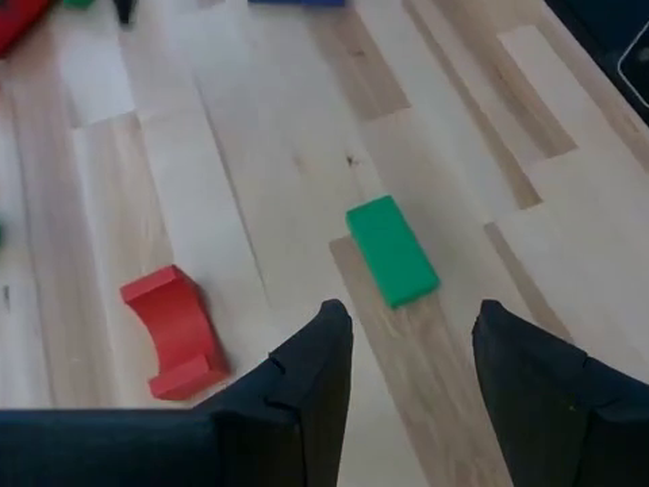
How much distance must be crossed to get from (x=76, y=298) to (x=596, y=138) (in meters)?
0.336

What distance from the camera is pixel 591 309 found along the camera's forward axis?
9.02 inches

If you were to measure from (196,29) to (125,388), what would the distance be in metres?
0.260

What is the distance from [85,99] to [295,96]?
146mm

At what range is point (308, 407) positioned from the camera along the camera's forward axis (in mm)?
62

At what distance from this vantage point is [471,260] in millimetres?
248

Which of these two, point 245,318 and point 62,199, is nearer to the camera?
point 245,318

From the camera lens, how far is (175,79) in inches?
12.77

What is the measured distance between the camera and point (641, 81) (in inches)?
10.36

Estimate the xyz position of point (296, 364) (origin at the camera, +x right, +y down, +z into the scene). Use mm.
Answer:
(-4, 20, 72)

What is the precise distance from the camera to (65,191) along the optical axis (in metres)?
0.293

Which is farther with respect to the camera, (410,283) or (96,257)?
(96,257)

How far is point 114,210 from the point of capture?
0.932 feet

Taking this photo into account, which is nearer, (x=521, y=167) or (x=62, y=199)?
(x=521, y=167)

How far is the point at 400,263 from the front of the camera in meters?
0.238

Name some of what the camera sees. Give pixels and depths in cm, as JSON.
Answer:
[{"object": "flat green block", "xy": [391, 250], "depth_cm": 24.2}, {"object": "red arch block", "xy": [176, 329], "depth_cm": 23.7}]

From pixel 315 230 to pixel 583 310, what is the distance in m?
0.160

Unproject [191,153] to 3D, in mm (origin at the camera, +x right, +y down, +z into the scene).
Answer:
(-86, -59, 297)
